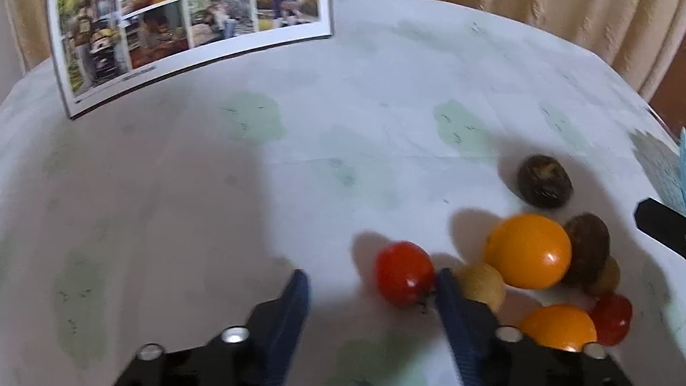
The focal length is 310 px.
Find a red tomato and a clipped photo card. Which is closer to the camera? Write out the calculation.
Red tomato: at (404, 280), depth ≈ 11.6 cm
Clipped photo card: at (192, 9), depth ≈ 20.5 cm
Comparison: 11.6 < 20.5
Answer: red tomato
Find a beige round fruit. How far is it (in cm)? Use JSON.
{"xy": [481, 287], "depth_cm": 11.6}
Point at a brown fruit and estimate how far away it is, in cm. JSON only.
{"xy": [587, 247], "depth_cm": 12.3}
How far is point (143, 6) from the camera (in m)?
0.17
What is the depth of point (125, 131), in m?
0.17
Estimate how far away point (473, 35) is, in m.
0.36
